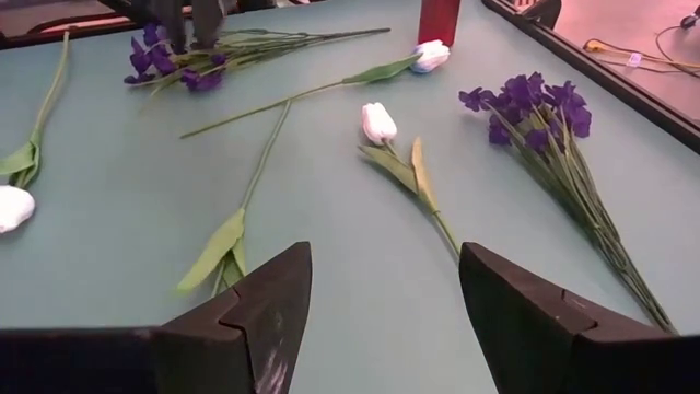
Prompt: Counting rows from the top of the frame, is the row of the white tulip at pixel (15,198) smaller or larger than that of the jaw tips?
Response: smaller

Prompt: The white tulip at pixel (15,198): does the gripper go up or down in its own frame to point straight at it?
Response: down

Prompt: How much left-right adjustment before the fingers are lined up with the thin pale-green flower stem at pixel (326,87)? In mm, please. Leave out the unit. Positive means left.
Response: +46

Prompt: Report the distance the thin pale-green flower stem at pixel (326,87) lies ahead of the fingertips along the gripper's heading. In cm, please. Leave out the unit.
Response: 37

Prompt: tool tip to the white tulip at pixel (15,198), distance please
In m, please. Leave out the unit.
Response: 0.36

